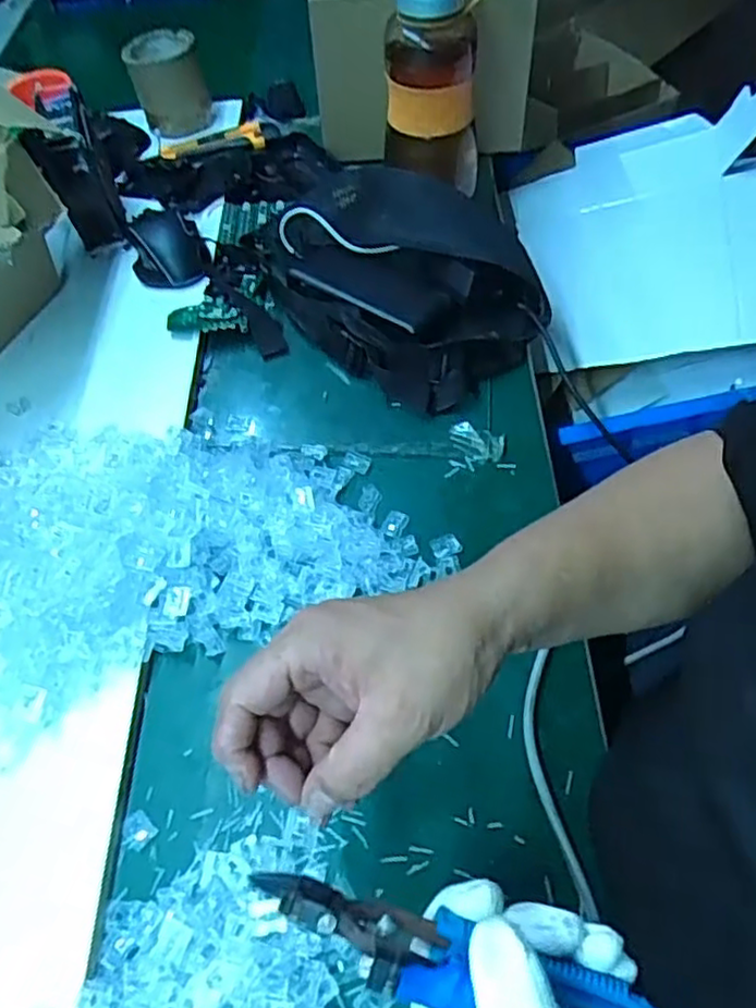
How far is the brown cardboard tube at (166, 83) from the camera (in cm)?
85.0
